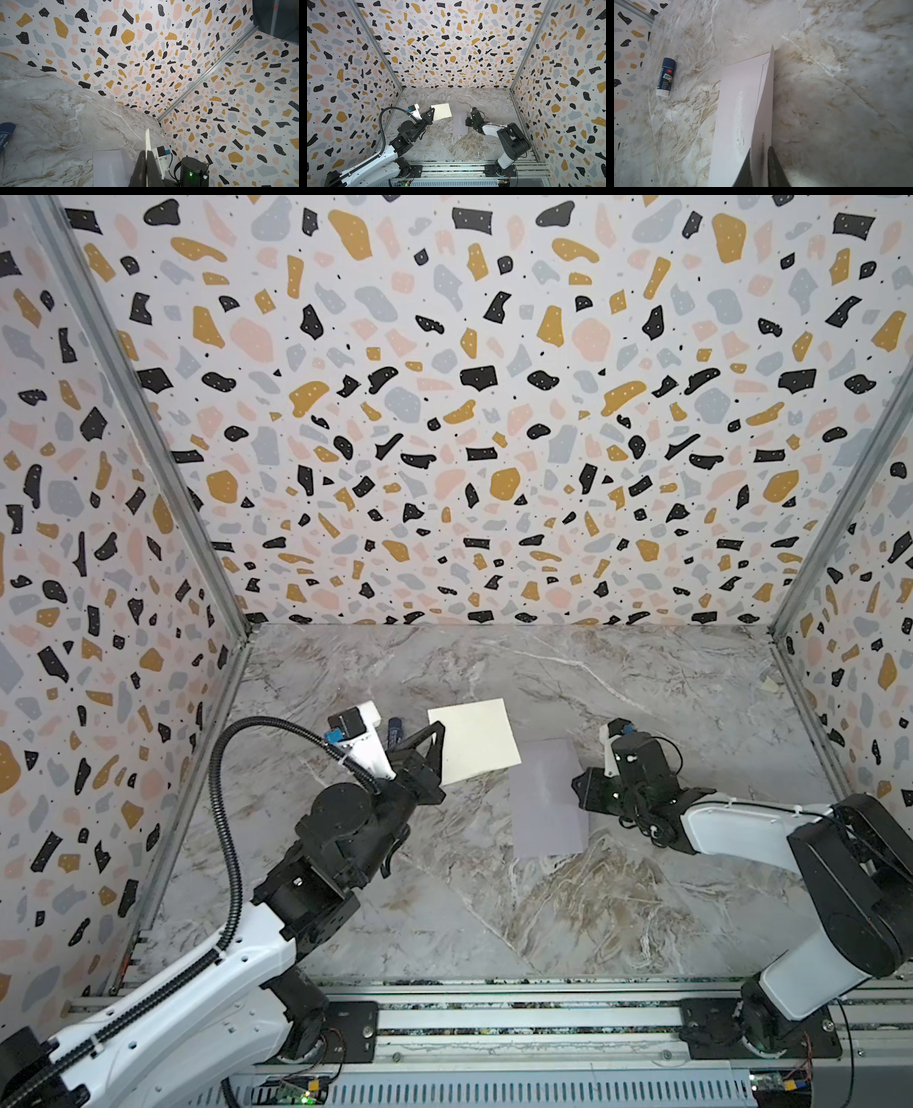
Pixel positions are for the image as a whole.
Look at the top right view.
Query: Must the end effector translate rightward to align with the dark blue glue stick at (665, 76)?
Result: No
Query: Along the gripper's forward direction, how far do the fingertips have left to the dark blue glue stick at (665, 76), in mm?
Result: 208
